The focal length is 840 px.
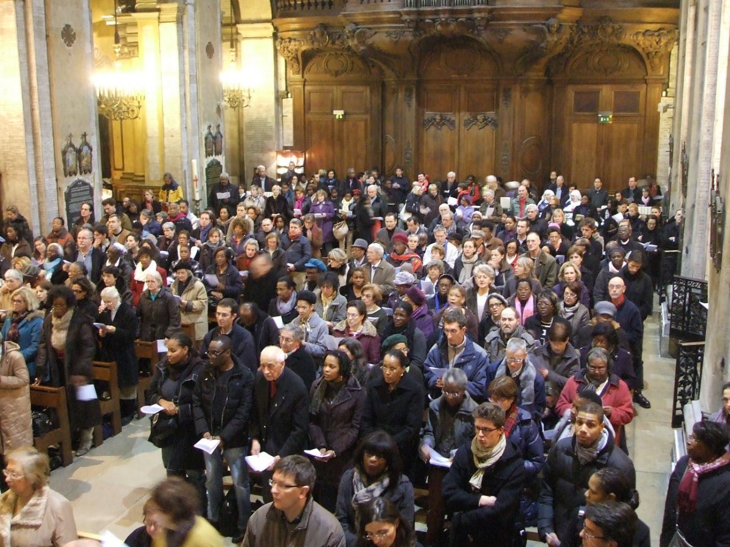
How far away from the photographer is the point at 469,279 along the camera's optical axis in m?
9.69

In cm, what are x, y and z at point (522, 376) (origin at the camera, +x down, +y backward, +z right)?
(82, -666, 125)

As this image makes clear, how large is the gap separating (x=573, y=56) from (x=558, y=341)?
14.8 metres

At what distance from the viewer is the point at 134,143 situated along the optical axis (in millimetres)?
20328

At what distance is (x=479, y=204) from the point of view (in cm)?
1861

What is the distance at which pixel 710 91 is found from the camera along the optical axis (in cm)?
1159

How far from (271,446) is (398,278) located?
2.95m

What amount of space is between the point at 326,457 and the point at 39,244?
695 centimetres

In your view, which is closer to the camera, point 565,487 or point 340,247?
point 565,487

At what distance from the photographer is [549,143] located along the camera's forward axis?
21.1 meters

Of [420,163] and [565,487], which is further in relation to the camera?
[420,163]

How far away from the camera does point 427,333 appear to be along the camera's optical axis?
8.29 meters

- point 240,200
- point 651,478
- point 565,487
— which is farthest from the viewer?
point 240,200

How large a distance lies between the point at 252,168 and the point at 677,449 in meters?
16.9

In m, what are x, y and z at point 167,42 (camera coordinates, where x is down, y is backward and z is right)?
(-4.87, -17.77, -4.16)

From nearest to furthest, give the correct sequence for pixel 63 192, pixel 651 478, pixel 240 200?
pixel 651 478
pixel 63 192
pixel 240 200

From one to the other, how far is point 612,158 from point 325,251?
883cm

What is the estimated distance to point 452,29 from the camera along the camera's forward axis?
19.2 metres

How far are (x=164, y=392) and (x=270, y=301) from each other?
2.99 metres

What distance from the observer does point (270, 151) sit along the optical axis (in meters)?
22.4

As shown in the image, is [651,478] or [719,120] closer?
[651,478]

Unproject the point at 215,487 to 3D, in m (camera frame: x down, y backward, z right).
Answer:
(1.73, -6.80, -1.21)

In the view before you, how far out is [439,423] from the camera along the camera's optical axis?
6195mm
